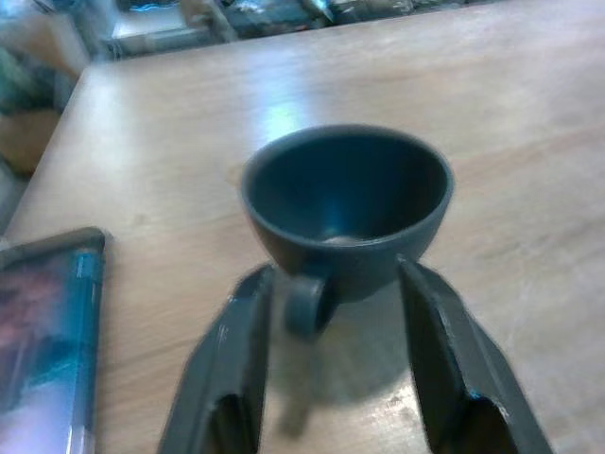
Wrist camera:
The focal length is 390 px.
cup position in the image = x=345, y=199
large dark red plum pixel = not in this picture
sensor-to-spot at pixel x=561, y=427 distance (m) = 0.14
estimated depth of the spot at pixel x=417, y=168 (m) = 0.18
